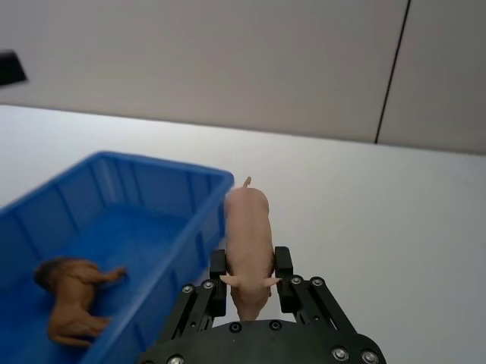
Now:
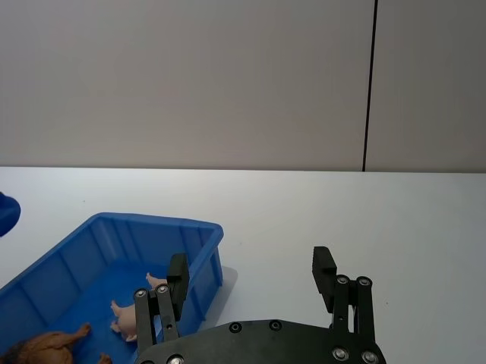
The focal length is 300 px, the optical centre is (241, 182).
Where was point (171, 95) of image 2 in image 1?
[184, 42]
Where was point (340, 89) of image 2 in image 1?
[365, 52]
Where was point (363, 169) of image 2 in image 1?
[375, 141]
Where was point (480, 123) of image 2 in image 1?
out of view
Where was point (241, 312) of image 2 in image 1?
hidden
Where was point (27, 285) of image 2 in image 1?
[22, 213]
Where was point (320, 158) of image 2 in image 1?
[333, 126]
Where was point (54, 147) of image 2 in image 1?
[52, 87]
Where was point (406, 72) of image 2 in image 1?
[439, 39]
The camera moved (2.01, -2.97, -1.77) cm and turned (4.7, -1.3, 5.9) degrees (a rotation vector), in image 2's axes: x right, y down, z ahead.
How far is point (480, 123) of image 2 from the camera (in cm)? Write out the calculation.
Same point in image 1: out of view, so can't triangulate
Depth by eye ≈ 45.2 cm
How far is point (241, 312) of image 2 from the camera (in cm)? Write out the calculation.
Same point in image 1: hidden, so can't triangulate
Depth by eye ≈ 31.0 cm
